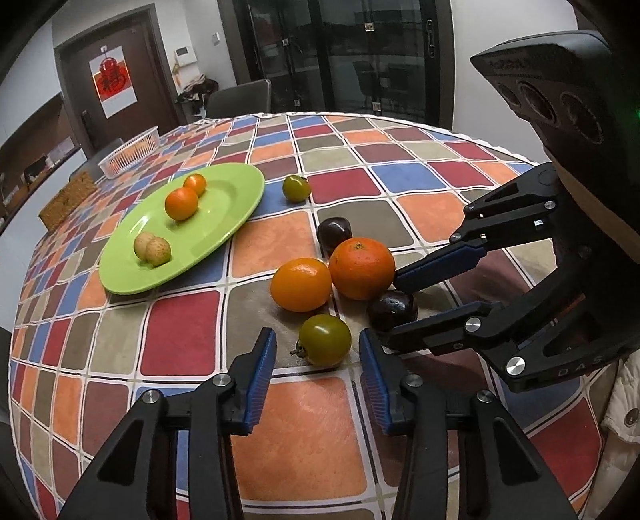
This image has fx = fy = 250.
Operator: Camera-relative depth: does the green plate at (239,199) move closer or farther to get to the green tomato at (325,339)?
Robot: Closer
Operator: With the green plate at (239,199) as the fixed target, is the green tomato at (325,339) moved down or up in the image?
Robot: Up
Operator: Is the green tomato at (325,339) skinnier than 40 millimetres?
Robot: Yes
